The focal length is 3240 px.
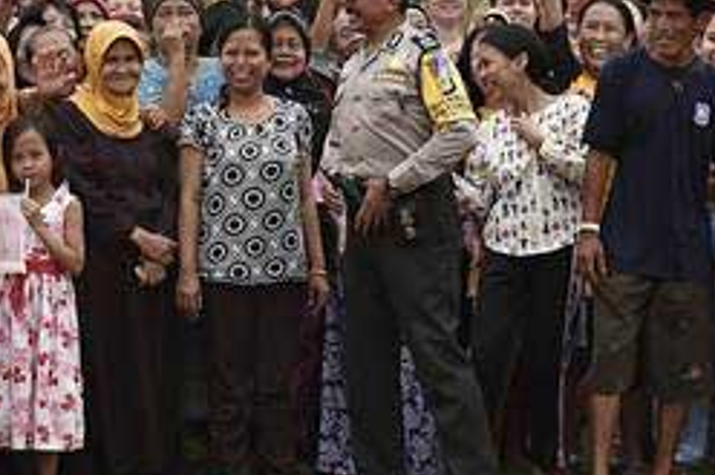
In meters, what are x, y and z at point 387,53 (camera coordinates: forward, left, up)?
(10.86, -0.10, 0.62)

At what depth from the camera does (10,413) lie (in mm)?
11007

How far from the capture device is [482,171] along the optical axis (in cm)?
1171

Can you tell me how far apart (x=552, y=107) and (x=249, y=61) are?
111cm

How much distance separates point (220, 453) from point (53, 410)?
0.80 metres

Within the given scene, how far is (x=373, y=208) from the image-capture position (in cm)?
1083

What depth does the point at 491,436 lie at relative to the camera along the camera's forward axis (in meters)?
11.3

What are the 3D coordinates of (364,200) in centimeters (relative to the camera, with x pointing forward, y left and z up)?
(1090, -2, 13)

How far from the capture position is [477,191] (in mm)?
11770

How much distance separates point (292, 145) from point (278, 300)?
57cm

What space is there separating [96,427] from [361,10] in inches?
73.1

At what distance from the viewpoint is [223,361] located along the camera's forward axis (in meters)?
11.6

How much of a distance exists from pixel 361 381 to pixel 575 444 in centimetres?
141

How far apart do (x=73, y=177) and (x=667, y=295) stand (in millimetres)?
2120

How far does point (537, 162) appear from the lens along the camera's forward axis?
37.9 feet

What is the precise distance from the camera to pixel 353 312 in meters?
11.1

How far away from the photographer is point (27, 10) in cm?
1220

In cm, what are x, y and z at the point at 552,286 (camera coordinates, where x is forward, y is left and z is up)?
(1171, -70, -18)
